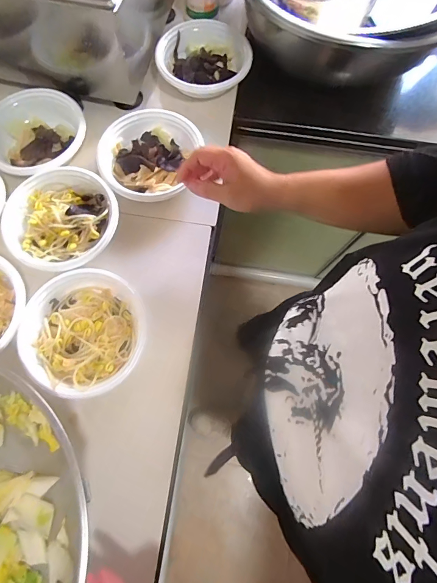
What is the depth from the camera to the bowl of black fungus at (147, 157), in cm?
51.7
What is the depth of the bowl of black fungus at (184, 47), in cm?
57.6
